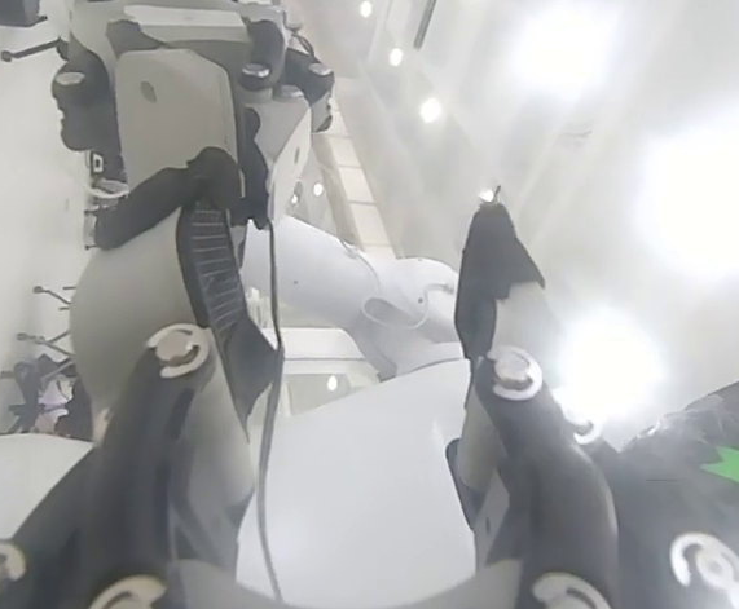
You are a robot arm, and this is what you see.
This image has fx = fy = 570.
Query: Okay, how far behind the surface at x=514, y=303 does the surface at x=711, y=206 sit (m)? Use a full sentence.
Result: The front-to-back separation from the surface at x=514, y=303 back to the surface at x=711, y=206 is 3.65 m.
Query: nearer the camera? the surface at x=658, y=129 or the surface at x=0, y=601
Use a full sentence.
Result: Between the surface at x=658, y=129 and the surface at x=0, y=601, the lens is nearest to the surface at x=0, y=601.
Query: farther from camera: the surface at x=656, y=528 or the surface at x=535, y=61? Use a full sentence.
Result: Seen from the camera, of the surface at x=656, y=528 and the surface at x=535, y=61 the further one is the surface at x=535, y=61.
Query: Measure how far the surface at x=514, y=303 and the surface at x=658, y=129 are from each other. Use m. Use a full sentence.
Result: Taking depth into account, the surface at x=514, y=303 and the surface at x=658, y=129 are 4.59 m apart.
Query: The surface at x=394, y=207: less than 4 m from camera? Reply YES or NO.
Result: NO.
